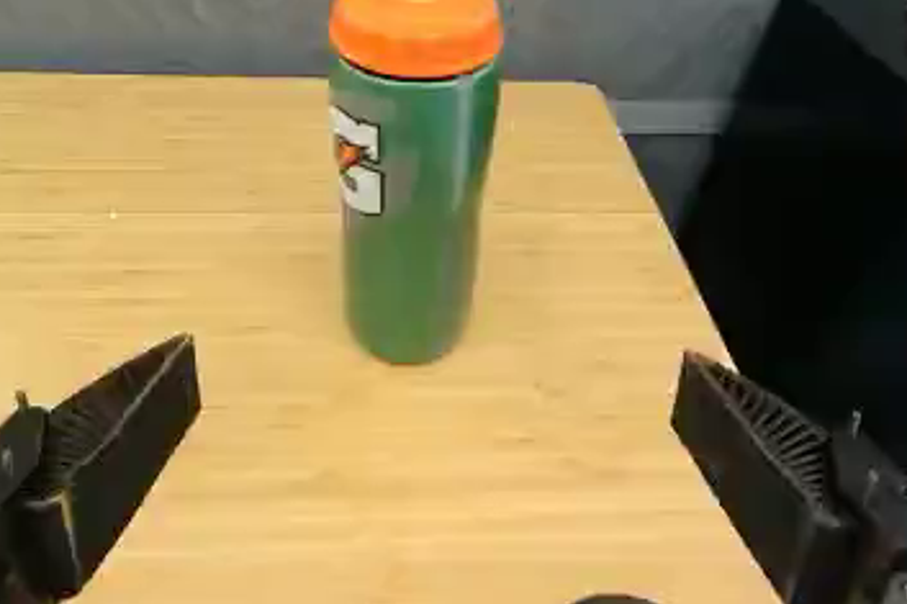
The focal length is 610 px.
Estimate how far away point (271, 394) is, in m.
0.348
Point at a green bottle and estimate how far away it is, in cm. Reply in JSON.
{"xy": [414, 29], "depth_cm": 23.5}
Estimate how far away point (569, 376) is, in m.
0.369
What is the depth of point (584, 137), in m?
0.559
